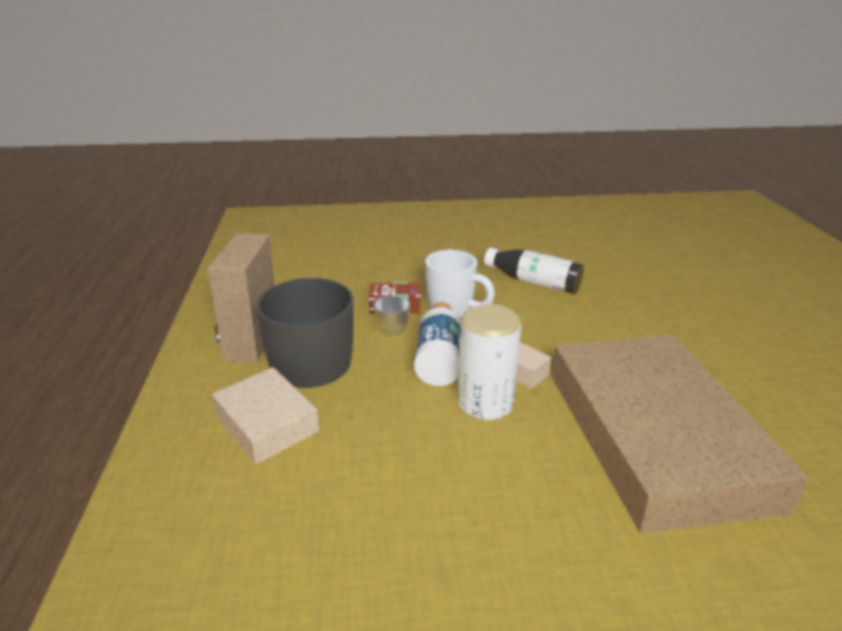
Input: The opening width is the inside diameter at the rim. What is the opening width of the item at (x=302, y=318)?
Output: around 11 centimeters
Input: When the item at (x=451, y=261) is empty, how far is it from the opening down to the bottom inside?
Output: around 8 centimeters
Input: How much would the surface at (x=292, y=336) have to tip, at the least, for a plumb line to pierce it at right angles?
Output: around 89°
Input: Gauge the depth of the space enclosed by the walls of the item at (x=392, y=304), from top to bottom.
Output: around 4 centimeters
